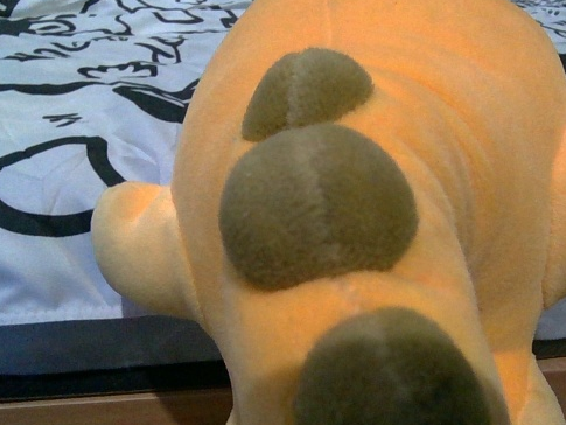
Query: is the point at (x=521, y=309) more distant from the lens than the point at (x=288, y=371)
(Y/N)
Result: Y.
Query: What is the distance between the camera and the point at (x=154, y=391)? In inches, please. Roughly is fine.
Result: The distance between the lens and the point at (x=154, y=391) is 10 in.
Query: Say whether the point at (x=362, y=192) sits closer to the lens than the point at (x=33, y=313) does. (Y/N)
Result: Y.
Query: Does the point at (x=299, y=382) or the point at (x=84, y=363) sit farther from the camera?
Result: Between the point at (x=299, y=382) and the point at (x=84, y=363), the object deeper in the scene is the point at (x=84, y=363).
